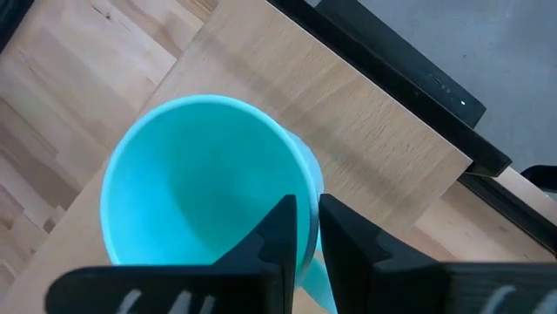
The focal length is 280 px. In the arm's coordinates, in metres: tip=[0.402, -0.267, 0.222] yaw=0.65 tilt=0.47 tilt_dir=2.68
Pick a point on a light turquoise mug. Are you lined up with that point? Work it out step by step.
Light turquoise mug: pixel (207, 164)
Spot straight below the gripper: (336, 184)
Error right in the image ≈ -0.056 m
Error up in the image ≈ 0.017 m
Image right, in the arm's axes = (cos(yaw), sin(yaw)) = (cos(0.65), sin(0.65)) = (0.796, 0.605)
Image up, in the arm's axes = (-sin(yaw), cos(yaw)) = (-0.605, 0.796)
Move = error right × image right + error up × image up = -0.056 × (0.796, 0.605) + 0.017 × (-0.605, 0.796) = (-0.055, -0.020) m
Goal = tip + move = (0.402, -0.267) + (-0.055, -0.020) = (0.347, -0.287) m
Length of the move = √((-0.055)² + (-0.020)²) = 0.059 m
Lined up (within 0.02 m)? 0.059 ≥ 0.02, so no
